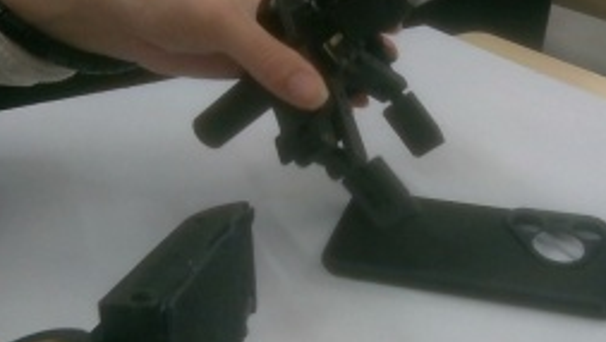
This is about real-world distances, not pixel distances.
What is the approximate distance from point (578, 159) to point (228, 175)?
0.868 feet

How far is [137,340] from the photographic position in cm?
6.8

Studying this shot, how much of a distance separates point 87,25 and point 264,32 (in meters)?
0.09

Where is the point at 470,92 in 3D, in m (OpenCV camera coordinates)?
(0.163, -0.077, 0.490)

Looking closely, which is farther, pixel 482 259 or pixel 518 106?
pixel 518 106

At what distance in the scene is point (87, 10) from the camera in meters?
0.26

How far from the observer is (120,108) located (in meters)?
0.51

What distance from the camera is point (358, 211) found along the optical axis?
331 millimetres

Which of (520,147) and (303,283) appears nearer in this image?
(303,283)

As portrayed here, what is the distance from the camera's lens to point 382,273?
0.28 m

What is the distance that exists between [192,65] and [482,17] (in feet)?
4.88

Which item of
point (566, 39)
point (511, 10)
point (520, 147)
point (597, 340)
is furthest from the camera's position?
point (566, 39)

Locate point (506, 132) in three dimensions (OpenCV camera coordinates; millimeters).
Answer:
(171, -33, 419)

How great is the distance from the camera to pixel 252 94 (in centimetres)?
30.8

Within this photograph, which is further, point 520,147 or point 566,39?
point 566,39

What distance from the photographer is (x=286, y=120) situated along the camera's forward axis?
27.3 cm

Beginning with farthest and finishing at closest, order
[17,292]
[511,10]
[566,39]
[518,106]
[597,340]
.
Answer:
[566,39] > [511,10] > [518,106] > [17,292] > [597,340]

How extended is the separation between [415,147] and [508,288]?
0.12 metres

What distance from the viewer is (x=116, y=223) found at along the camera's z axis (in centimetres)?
35.8

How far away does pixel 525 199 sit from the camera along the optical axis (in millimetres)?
336

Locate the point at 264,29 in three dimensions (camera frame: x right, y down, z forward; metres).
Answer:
(-0.018, -0.072, 0.275)

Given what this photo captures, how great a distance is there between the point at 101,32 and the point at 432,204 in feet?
0.68
